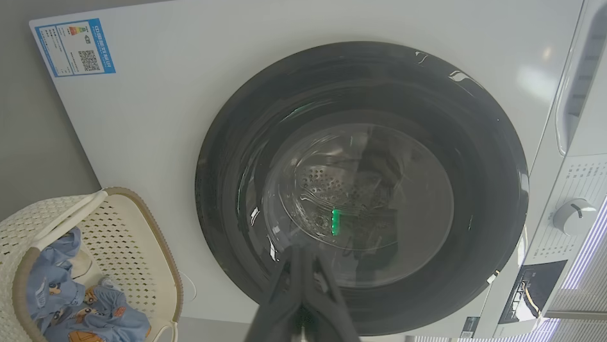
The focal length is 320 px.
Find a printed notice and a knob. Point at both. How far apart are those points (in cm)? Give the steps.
Printed notice: pixel (72, 40), depth ≈ 40.0 cm
Knob: pixel (574, 218), depth ≈ 42.9 cm
Gap in the image plane ≈ 71.1 cm
Depth gap = 42.9 − 40.0 = 2.9 cm
Total distance = √(gap in the image plane² + depth gap²) = √(71.1² + 2.9²) = 71.2 cm
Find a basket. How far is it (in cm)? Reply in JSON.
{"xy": [124, 244], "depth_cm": 52.1}
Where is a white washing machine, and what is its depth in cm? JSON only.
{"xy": [383, 123], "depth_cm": 40.2}
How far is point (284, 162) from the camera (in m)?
0.468
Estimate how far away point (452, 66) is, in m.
0.341
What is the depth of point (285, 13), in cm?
35.4
